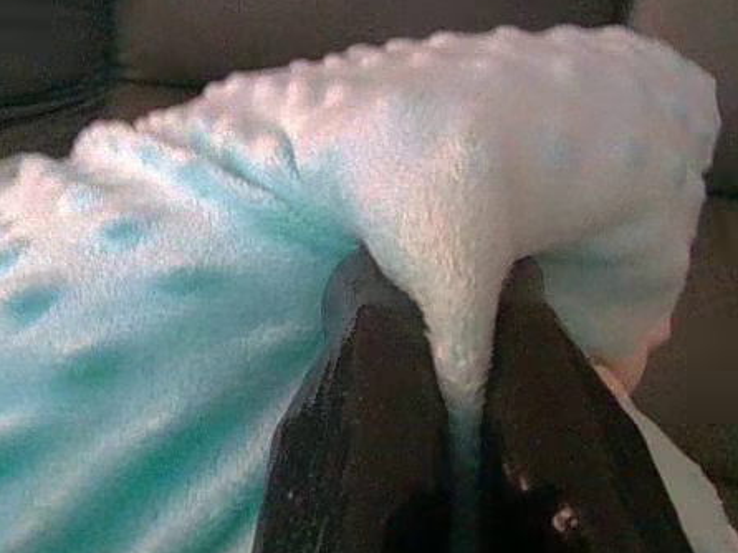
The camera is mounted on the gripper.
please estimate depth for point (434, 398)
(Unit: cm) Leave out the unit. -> 6.7
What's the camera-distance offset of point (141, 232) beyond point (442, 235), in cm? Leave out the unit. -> 3.7
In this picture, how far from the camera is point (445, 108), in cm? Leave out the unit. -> 9.4
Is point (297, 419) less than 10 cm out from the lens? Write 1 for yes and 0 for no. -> 1
